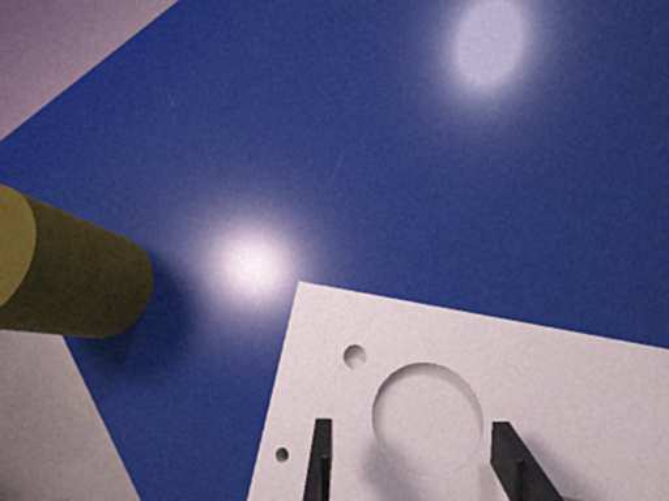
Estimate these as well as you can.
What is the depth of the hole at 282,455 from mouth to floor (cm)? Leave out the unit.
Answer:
0.7
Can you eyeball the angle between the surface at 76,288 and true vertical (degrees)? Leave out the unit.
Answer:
0
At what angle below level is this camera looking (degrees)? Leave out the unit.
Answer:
71
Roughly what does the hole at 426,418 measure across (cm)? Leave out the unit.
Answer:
4.2
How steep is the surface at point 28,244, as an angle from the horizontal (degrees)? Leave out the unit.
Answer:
2
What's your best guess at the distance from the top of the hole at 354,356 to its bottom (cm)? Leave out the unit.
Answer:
0.6
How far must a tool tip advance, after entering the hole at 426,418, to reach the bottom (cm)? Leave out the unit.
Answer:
0.6
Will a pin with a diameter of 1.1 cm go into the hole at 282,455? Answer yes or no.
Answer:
no
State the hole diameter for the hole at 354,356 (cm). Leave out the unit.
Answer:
1.0
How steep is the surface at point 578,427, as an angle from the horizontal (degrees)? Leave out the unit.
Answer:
0
